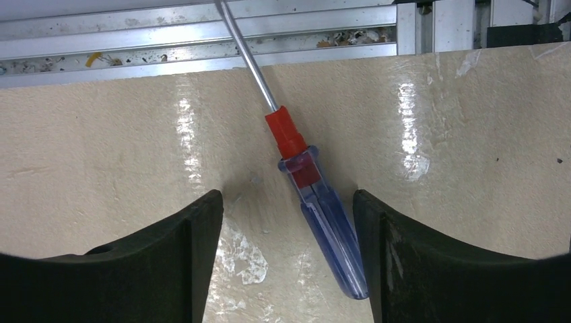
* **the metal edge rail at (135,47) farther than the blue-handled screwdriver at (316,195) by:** 0.023 meters
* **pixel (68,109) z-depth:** 0.153 meters
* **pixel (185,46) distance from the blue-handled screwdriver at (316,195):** 0.111 meters
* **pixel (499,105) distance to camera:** 0.143 meters
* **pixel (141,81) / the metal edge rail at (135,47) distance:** 0.031 meters
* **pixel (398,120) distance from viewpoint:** 0.147 meters
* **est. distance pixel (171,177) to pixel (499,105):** 0.173 meters
